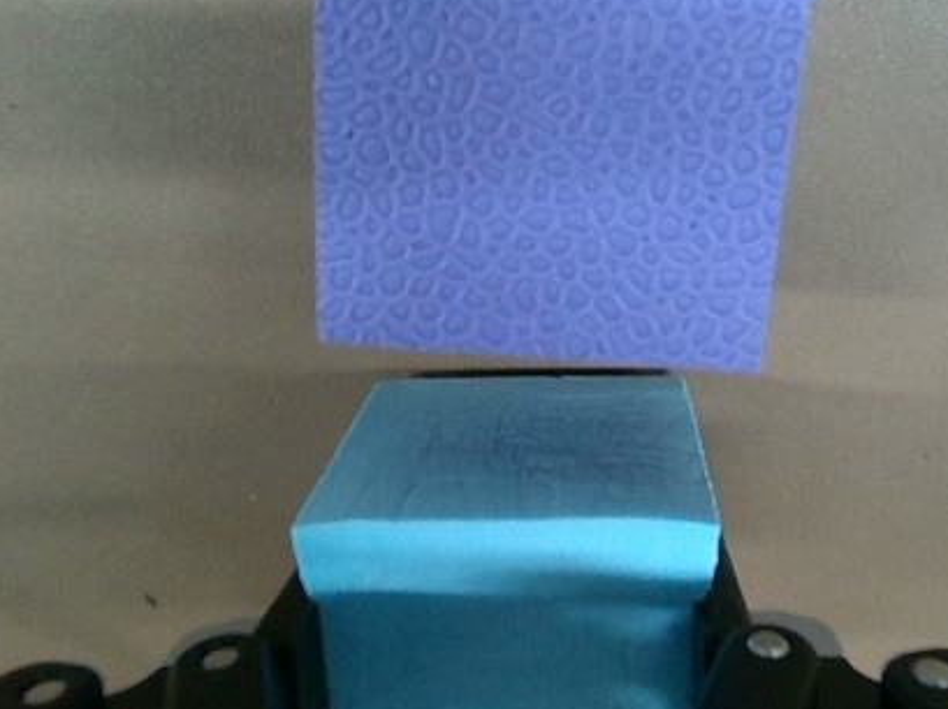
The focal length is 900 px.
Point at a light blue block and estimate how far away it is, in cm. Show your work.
Position in the image: (506, 538)
Edges: (307, 588), (708, 588)
Size in pixels = 708 - 307 = 401 px
True size ≈ 5.7 cm
Depth = focal length × true size / size in pixels = 900 × 5.7 / 401 = 12.8 cm
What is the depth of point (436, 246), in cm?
11.7
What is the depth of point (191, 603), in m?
0.20
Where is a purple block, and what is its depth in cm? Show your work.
Position in the image: (562, 70)
Edges: (316, 107), (790, 142)
Size in pixels = √((790 - 316)² + (142 - 107)²) = 475 px
True size ≈ 5.9 cm
Depth = focal length × true size / size in pixels = 900 × 5.9 / 475 = 11.2 cm
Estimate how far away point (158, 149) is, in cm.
17.6
